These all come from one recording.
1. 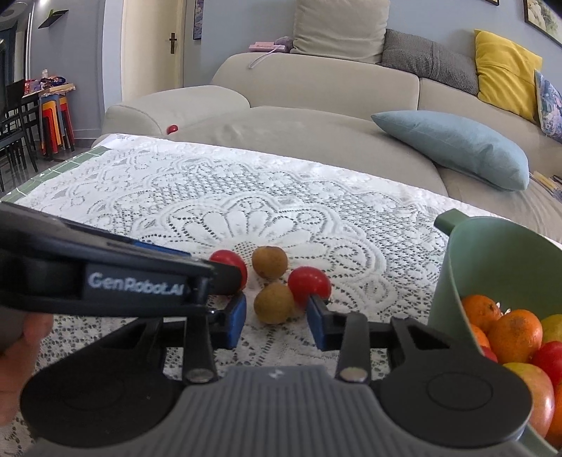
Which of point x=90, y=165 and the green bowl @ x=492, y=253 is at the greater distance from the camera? point x=90, y=165
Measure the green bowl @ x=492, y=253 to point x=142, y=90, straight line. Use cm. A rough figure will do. 282
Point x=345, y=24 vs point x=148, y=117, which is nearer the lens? point x=148, y=117
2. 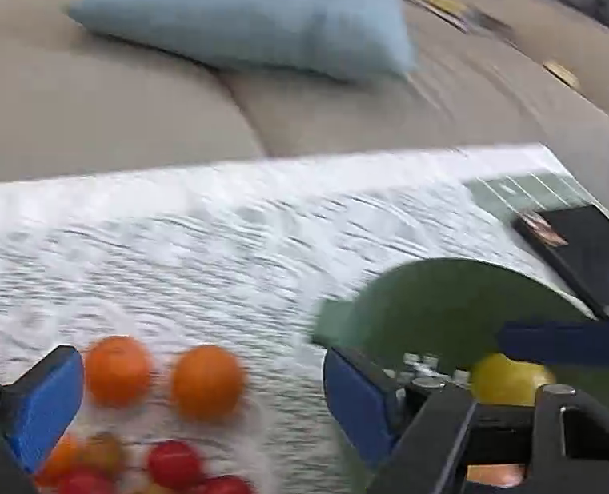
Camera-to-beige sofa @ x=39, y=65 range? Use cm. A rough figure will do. 65
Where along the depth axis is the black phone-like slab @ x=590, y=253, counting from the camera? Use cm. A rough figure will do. 56
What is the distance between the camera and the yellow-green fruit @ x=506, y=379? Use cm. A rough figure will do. 34
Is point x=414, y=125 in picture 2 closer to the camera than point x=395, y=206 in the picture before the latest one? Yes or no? No
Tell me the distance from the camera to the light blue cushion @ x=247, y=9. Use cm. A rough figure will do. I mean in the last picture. 71
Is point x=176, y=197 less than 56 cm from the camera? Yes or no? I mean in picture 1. Yes
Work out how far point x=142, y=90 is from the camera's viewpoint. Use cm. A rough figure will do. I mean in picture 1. 205
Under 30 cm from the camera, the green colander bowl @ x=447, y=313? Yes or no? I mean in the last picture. No
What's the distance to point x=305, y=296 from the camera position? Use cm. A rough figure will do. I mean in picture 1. 17
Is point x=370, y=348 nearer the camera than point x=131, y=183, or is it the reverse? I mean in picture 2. point x=370, y=348
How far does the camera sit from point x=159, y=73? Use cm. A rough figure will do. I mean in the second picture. 71
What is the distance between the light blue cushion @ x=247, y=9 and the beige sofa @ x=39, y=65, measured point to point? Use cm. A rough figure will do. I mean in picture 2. 27
